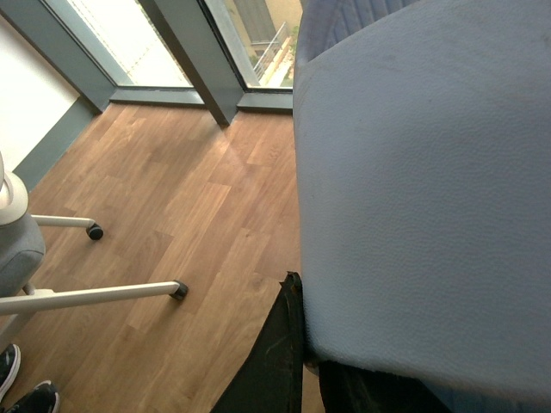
1. I need to know: is the spot at (232,311) nearer the camera than the spot at (95,238) is? (Y/N)
Y.
2. I need to know: is the spot at (334,217) nearer the camera than the spot at (54,273) is? (Y/N)
Y.
3. I need to know: is the spot at (417,276) nearer the camera than the spot at (83,244) is? (Y/N)
Y.
4. From this vantage point, how far off is the spot at (425,392) in cm? Tell me briefly.
About 5.8 centimeters.
